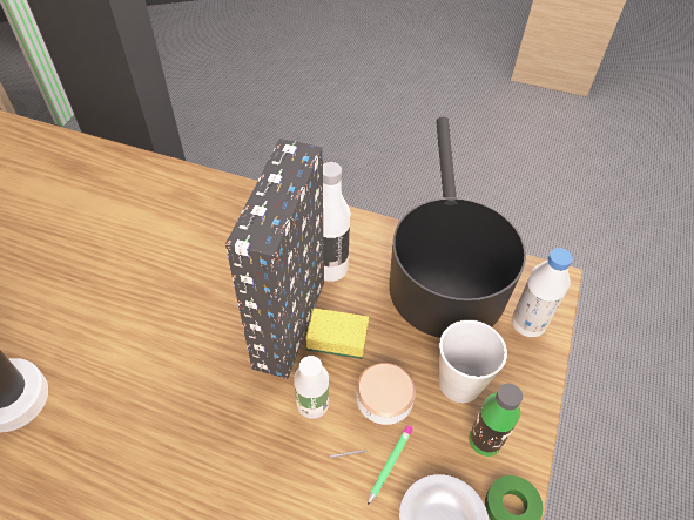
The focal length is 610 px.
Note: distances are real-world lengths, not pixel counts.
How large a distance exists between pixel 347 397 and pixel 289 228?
31.2cm

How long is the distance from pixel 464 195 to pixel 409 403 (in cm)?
159.2

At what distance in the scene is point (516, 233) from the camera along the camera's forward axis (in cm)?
96.4

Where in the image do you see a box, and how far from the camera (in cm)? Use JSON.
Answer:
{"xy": [280, 256], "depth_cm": 70.9}

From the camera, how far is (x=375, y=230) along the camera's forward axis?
1.107 metres

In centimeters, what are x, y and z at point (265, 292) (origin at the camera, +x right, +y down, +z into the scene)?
(-9.9, 4.0, 74.7)

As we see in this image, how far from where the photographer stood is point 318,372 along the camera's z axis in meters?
0.803

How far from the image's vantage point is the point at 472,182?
7.867 feet

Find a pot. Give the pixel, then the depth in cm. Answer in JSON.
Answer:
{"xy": [453, 257], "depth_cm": 106.8}

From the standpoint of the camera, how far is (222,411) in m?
0.890

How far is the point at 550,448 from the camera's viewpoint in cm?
87.1

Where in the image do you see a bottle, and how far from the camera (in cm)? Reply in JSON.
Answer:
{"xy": [543, 294], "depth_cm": 89.2}

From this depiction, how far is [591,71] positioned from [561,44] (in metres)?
0.176

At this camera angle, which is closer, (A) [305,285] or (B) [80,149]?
(A) [305,285]

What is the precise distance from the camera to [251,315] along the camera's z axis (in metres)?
0.800

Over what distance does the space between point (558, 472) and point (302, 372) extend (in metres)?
1.203

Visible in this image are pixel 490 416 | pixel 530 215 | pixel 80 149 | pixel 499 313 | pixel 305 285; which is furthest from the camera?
pixel 530 215

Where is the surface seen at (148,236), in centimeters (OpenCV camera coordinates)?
(-35.6, -4.2, 108.7)

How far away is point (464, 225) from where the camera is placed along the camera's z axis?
1044mm

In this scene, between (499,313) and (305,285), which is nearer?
(305,285)
